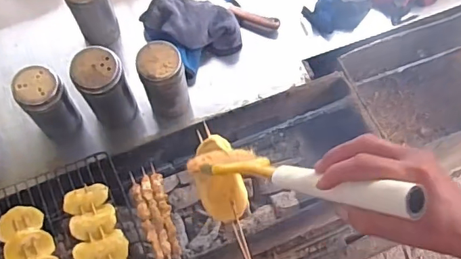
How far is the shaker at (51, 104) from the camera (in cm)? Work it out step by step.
Edge pixels: (19, 70), (77, 134)
Physical span: about 12.8 cm
Span in pixels = sqrt((77 - 19)^2 + (134 - 70)^2) = 86 px
Focal length: about 470 px
Depth = focal length * physical span / span in pixels = 470 * 12.8 / 86 = 70.0 cm
